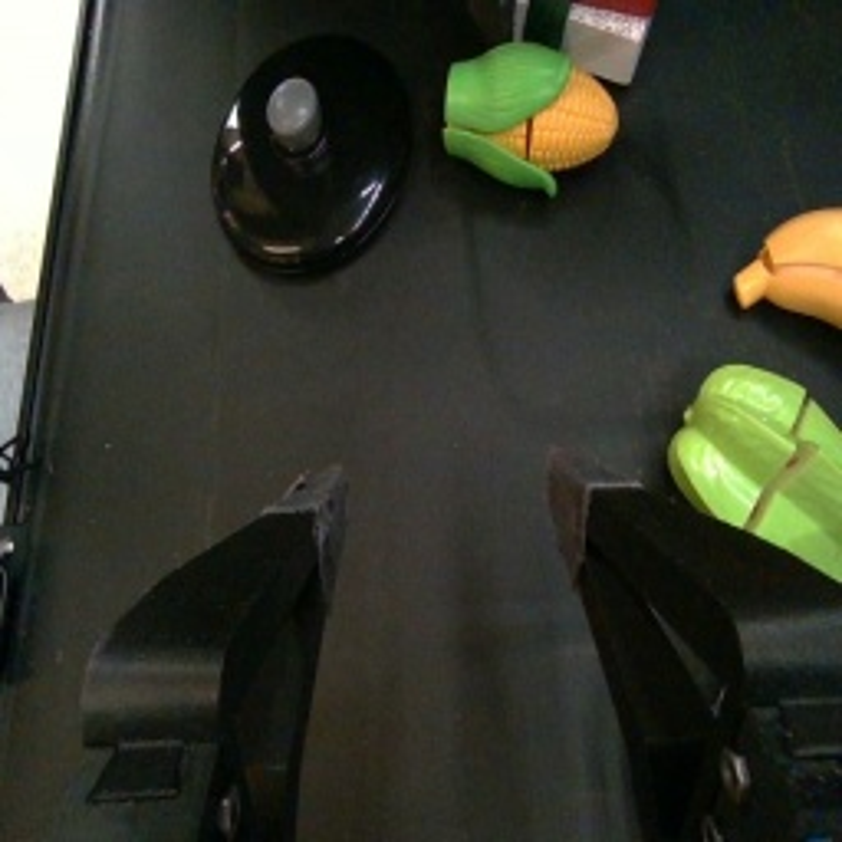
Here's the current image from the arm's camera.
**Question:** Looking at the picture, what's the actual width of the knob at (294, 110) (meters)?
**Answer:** Approximately 0.027 meters

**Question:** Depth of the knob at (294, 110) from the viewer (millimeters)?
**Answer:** Approximately 258 millimeters

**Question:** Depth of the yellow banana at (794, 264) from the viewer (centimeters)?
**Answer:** Approximately 21.0 centimeters

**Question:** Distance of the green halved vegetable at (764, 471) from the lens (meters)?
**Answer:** Approximately 0.180 meters

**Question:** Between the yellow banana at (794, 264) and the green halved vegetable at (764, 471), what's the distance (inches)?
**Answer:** Approximately 3.0 inches

